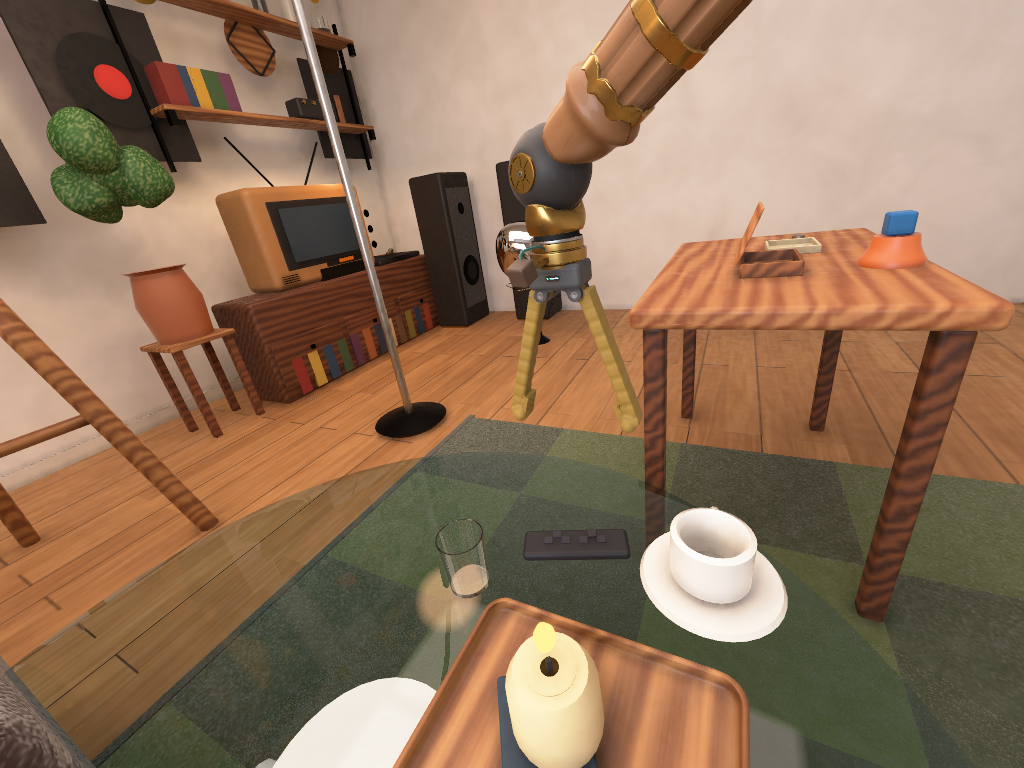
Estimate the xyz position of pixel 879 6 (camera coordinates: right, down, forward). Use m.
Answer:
(2.130, -2.188, 2.390)

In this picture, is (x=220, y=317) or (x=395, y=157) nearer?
(x=220, y=317)

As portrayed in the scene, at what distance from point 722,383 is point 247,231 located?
118.65 inches

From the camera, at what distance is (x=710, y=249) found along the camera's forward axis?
145.7 cm

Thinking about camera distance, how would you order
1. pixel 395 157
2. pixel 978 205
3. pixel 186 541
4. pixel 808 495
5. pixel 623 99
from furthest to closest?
1. pixel 395 157
2. pixel 978 205
3. pixel 186 541
4. pixel 808 495
5. pixel 623 99

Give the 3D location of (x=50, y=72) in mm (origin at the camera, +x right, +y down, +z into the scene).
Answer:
(-2347, -1584, 2097)

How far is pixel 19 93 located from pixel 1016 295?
5.921 m

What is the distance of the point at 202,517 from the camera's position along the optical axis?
1659 mm

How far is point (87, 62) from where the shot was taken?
2.198 metres

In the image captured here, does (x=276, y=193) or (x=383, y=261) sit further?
(x=383, y=261)

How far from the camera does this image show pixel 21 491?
7.265 ft

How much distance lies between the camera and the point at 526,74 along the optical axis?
3.344 meters

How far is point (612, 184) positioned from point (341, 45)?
254.4 centimetres

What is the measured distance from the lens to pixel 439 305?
400.2 centimetres

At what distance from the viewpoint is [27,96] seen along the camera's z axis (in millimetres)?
2200

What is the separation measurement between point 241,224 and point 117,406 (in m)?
1.394

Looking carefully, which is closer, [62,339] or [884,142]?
[62,339]

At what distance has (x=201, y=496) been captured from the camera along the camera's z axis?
1.920 meters

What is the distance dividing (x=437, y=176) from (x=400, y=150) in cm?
103.3

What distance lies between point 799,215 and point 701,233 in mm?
640

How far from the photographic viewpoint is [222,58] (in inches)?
118.15

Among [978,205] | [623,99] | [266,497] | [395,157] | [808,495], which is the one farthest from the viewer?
[395,157]

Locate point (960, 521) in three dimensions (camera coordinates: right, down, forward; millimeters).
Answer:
(1311, 402, 1206)
